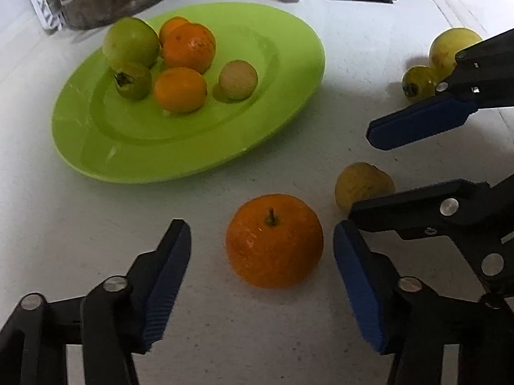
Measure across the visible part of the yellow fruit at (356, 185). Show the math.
Physical size ≈ 2.7 cm
Endpoints: (334, 196), (385, 173)
Size in the image = sqrt((385 - 334)^2 + (196 - 173)^2) = 56 px
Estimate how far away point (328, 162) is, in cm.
17.2
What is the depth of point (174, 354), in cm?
11.0
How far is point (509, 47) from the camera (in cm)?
10.5
